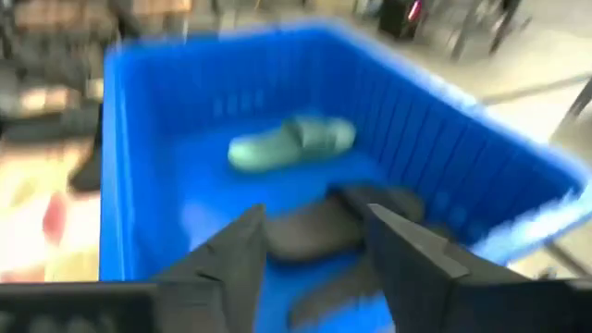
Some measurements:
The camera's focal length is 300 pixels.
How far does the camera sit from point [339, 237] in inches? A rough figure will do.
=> 17 inches
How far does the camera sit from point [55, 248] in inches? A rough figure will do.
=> 17 inches
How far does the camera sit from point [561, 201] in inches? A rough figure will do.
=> 12 inches
